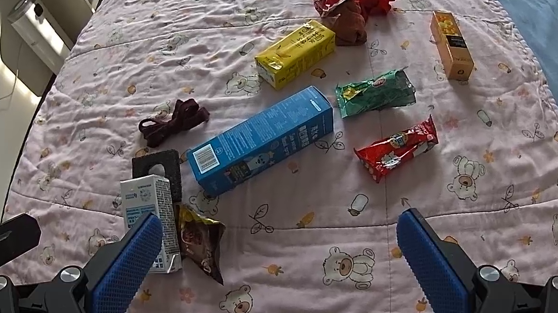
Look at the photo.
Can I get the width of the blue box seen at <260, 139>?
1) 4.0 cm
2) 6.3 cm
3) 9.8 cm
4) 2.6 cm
2
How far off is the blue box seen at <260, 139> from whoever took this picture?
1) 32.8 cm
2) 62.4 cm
1
